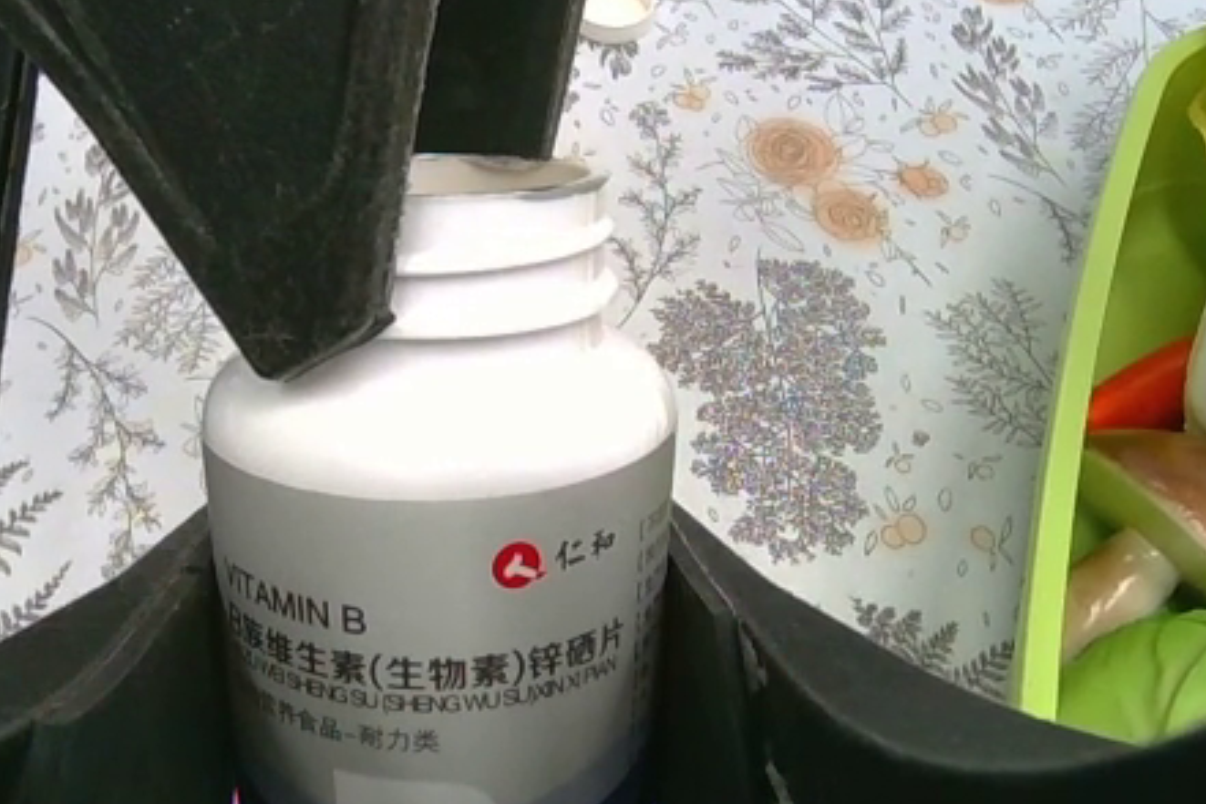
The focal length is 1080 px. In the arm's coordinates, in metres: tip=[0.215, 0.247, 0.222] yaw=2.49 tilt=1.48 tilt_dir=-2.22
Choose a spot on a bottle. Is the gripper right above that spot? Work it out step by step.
Bottle: pixel (444, 507)
Where the gripper would land: (450, 519)
Gap right in the image ≈ 0.002 m
Gap up in the image ≈ -0.024 m
Image right, in the arm's axes = (cos(yaw), sin(yaw)) = (cos(2.49), sin(2.49)) = (-0.795, 0.606)
Image up, in the arm's axes = (-sin(yaw), cos(yaw)) = (-0.606, -0.795)
Move = gap right · image right + gap up · image up = 0.002 · (-0.795, 0.606) + (-0.024) · (-0.606, -0.795) = (0.013, 0.020) m
Goal = tip + move = (0.215, 0.247) + (0.013, 0.020) = (0.228, 0.267) m
Distance to move = √(0.013² + 0.020²) = 0.024 m
Lined up (within 0.02 m)? 0.024 ≥ 0.02, so no
